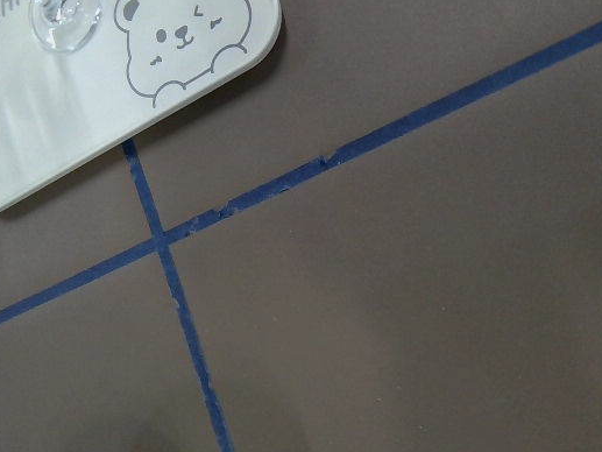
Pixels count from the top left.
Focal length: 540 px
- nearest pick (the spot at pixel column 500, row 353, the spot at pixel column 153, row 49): the spot at pixel column 500, row 353
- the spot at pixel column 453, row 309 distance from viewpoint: 30.2cm
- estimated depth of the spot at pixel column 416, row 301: 30.9cm
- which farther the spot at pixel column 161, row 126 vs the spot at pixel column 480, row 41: the spot at pixel column 161, row 126
